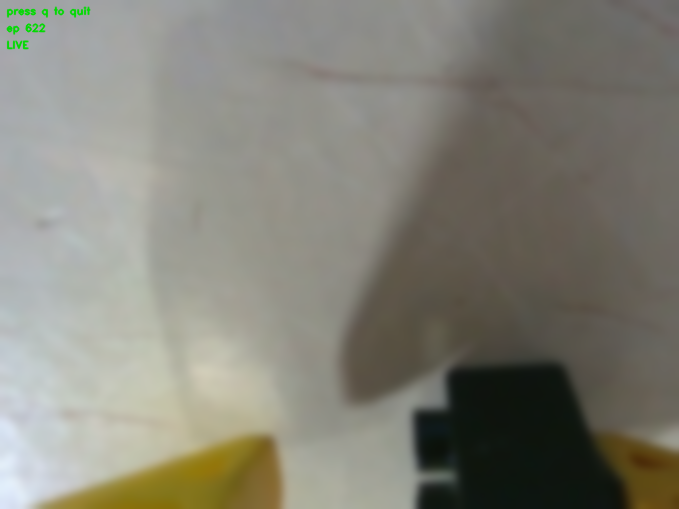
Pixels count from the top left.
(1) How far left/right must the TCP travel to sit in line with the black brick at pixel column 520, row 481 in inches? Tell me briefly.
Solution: About 0.4 inches to the right, I think.
